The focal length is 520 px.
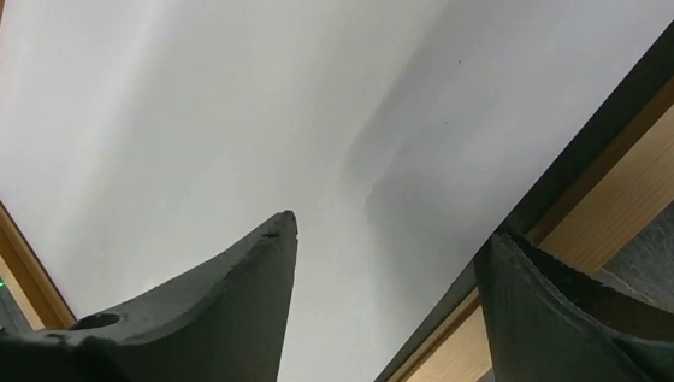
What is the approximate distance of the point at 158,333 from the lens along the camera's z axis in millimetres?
69

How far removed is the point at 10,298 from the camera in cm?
41.4

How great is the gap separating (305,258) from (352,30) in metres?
0.089

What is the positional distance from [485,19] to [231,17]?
0.101m

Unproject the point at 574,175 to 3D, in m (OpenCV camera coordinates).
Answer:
(0.067, -0.004, 0.140)

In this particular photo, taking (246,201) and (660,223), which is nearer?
(660,223)

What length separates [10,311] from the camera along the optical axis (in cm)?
41.8

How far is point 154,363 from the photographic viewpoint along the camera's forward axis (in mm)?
64

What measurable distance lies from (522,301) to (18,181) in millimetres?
347

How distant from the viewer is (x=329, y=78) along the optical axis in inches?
7.18

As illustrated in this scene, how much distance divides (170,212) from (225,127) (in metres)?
0.059

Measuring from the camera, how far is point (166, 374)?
6.7 centimetres

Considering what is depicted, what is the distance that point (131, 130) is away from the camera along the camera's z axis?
0.255 meters

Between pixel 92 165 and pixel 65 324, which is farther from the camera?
pixel 65 324

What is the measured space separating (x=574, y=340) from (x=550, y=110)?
0.285 ft

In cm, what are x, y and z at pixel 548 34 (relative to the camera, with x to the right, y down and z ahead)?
(5.8, -4.3, 13.4)

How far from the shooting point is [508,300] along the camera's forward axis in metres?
0.105

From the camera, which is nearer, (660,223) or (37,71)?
(660,223)

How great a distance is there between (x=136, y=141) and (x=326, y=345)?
0.431 ft

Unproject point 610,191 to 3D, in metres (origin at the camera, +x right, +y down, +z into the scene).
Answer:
(0.066, 0.000, 0.120)

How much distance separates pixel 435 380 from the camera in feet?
0.544

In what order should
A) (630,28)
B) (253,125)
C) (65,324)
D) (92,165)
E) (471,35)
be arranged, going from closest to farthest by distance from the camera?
(630,28)
(471,35)
(253,125)
(92,165)
(65,324)

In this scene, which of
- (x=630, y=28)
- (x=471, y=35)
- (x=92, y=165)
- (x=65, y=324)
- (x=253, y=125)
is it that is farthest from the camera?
(x=65, y=324)
